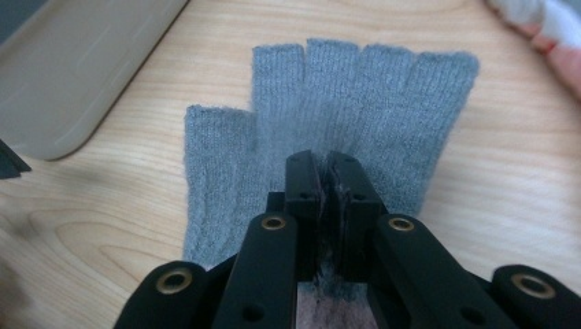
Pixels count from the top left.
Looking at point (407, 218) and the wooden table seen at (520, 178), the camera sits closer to point (407, 218).
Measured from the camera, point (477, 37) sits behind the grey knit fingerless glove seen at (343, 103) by eight centimetres.
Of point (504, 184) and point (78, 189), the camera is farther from point (78, 189).
